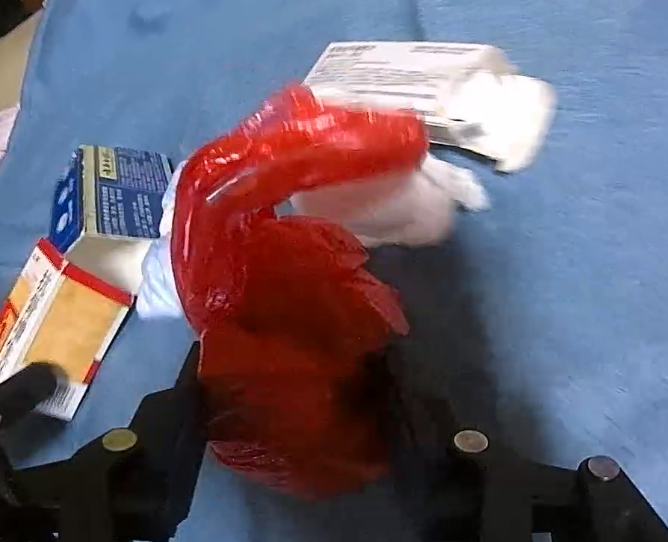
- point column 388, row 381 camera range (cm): 9.9
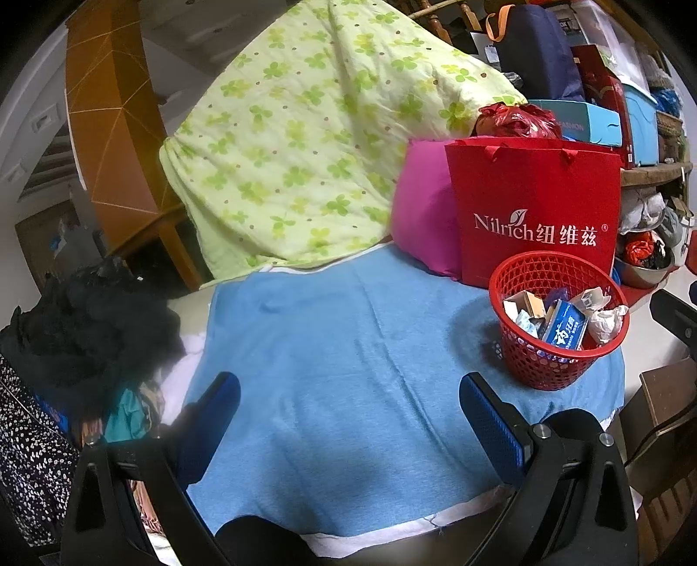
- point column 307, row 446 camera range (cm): 37.9
